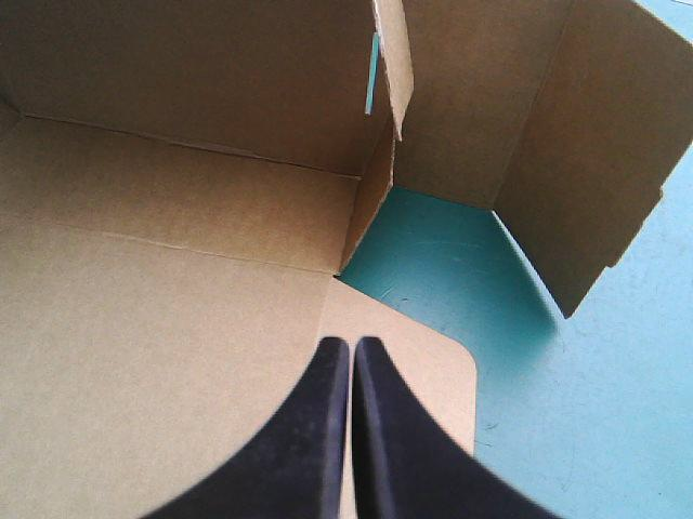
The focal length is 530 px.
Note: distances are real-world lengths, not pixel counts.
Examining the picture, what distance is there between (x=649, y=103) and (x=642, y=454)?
7.68 inches

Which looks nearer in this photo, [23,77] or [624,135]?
[624,135]

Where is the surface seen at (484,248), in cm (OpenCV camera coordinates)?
(9.9, 1.0, 38.2)

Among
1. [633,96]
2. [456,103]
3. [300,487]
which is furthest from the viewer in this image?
[456,103]

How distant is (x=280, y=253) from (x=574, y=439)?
0.211m

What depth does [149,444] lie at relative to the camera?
0.289 m

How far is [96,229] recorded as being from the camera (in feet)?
1.213

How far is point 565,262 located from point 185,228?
0.822ft

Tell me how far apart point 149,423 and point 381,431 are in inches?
10.00

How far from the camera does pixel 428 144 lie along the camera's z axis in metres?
0.363

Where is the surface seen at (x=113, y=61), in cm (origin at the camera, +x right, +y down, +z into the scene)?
(-15.2, -11.4, 35.3)

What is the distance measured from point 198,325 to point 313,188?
0.132 meters

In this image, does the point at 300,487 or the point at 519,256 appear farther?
the point at 519,256

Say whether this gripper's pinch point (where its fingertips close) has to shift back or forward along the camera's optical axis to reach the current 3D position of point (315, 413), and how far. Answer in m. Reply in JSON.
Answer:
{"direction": "back", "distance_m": 0.037}

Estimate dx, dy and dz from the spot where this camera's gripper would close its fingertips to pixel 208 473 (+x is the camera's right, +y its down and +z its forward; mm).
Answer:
(-73, 93, 159)

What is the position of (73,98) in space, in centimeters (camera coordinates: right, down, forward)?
(-19.9, -9.9, 39.4)

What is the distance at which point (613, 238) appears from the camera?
275mm

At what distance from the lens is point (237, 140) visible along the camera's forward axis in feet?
1.301

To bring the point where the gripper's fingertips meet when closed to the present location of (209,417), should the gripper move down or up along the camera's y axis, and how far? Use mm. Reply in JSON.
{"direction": "down", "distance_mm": 70}

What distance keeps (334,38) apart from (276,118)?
0.082 metres

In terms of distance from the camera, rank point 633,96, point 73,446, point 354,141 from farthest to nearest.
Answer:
1. point 354,141
2. point 73,446
3. point 633,96

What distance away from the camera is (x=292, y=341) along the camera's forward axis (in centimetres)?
32.9

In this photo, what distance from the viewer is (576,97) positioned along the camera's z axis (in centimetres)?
27.7

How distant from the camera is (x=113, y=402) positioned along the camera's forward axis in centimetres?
30.1

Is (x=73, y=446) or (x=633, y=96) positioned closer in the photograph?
(x=633, y=96)

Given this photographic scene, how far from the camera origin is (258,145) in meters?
0.398

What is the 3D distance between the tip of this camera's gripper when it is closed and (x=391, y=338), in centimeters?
21.7
